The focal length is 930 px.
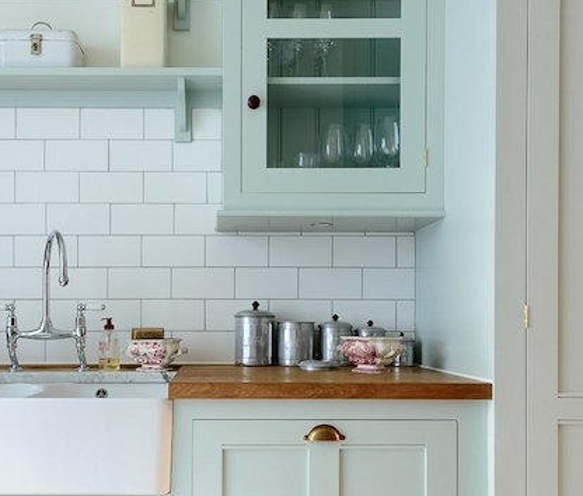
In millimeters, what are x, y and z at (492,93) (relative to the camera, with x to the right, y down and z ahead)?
(436, -340, 2125)

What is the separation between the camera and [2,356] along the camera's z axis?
8.93ft

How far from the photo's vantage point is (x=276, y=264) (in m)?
2.84

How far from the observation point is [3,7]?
2.73 metres

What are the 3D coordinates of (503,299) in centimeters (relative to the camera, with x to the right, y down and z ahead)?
(46, 11, 211)

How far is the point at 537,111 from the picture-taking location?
2.12m

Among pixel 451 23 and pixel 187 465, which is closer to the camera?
pixel 187 465

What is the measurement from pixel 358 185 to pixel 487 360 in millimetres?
615

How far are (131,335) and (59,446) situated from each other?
0.75 m

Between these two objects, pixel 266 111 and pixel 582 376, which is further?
pixel 266 111

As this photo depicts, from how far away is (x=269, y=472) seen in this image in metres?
2.11

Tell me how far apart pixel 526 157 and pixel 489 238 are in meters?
0.19

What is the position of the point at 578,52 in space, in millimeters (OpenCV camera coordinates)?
(616, -425, 2127)

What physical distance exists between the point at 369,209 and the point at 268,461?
29.5 inches

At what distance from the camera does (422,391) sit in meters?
2.11

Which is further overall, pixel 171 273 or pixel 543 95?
pixel 171 273

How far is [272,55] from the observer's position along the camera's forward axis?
8.18ft

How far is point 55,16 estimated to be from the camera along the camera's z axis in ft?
9.04

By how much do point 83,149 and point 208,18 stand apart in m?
0.54

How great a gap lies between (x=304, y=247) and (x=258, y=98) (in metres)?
0.56

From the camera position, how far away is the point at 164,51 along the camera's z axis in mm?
2604
